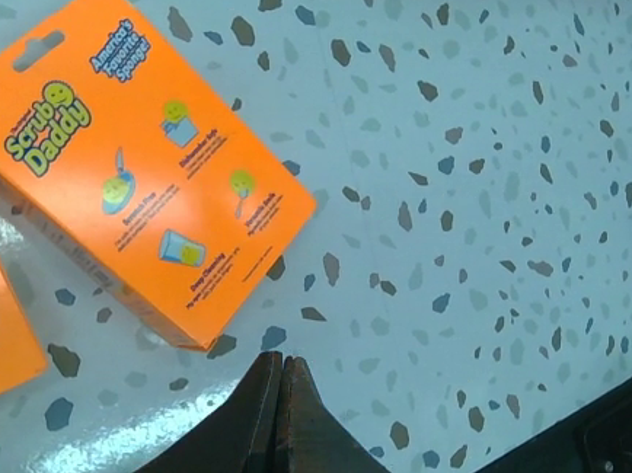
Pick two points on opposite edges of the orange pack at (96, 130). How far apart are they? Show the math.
Real size: about 15.0 cm
Edges: (9, 46), (255, 284)
Apparent size = sqrt((255 - 9)^2 + (284 - 46)^2) = 342 px
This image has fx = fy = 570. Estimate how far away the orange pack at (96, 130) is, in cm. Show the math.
Distance = focal length * real size / apparent size = 570 * 15.0 / 342 = 25.0 cm
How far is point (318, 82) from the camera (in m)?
0.369
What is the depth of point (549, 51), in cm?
49.9
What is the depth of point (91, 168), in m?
0.250
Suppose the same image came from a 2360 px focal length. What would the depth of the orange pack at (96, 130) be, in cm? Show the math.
Distance = focal length * real size / apparent size = 2360 * 15.0 / 342 = 103.5 cm
